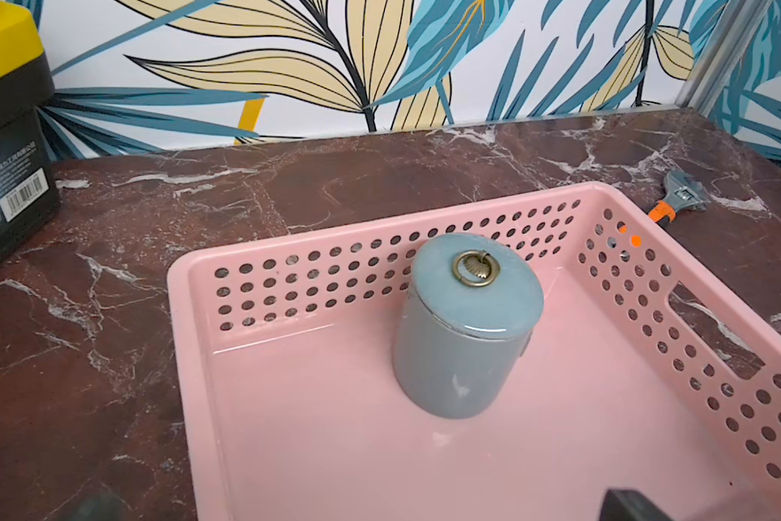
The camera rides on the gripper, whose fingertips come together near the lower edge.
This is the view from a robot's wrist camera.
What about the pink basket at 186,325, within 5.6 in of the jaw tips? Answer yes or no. No
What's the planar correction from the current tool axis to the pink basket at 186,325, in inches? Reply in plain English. To center the pink basket at 186,325 on the tool axis, the gripper moves 3.5 in left and 2.8 in down.
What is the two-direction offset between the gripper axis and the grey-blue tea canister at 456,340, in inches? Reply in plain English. The in-plane displacement from the gripper axis to the grey-blue tea canister at 456,340 amounts to 2.1 in right and 3.6 in down.
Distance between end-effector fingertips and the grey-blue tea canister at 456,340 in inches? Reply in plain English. Measured at the fingertips, my distance to the grey-blue tea canister at 456,340 is 7.6 in.
